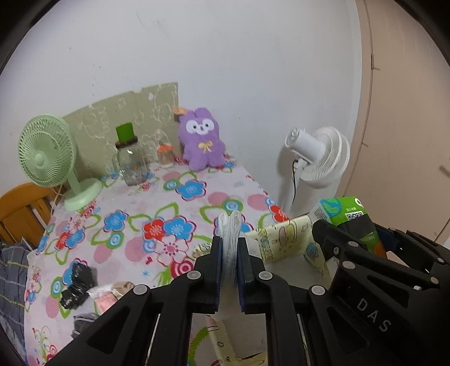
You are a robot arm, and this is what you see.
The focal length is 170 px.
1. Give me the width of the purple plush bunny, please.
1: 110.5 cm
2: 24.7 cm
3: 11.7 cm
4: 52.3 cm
3
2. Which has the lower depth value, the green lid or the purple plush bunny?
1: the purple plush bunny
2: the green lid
2
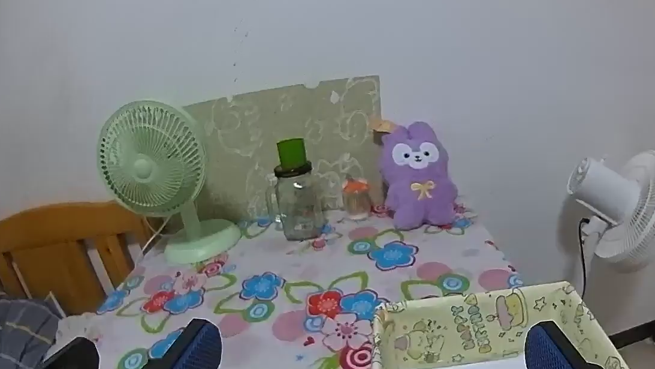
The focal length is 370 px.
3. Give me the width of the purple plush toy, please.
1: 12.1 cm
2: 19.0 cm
1
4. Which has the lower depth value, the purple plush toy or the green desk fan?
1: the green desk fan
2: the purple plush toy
1
